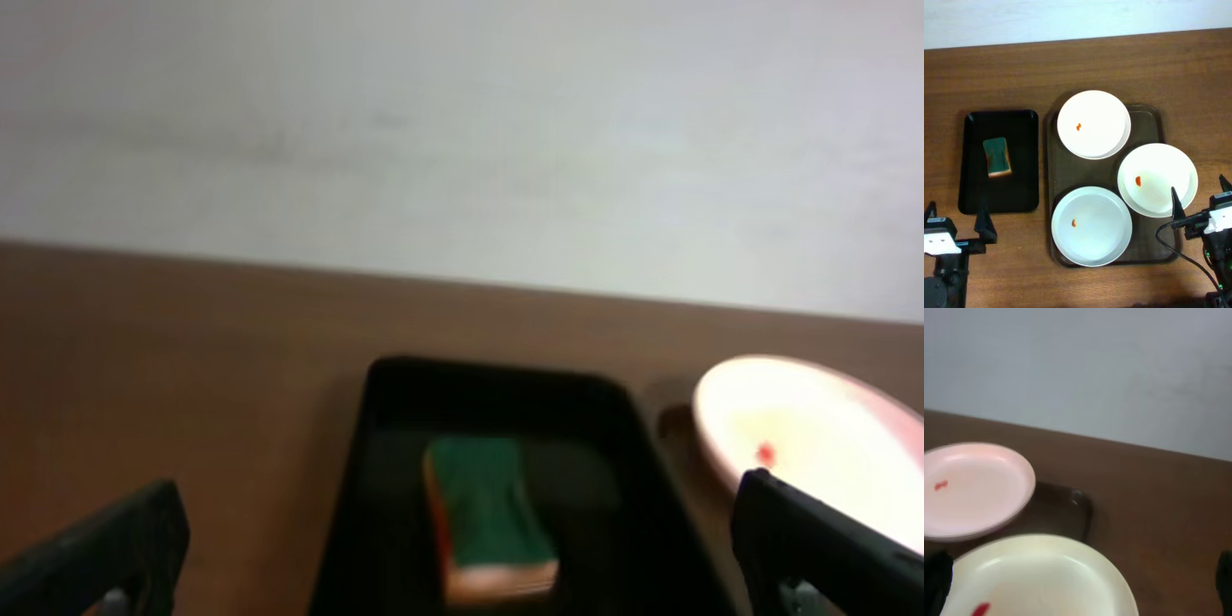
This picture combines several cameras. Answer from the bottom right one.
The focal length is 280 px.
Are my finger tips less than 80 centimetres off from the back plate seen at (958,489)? Yes
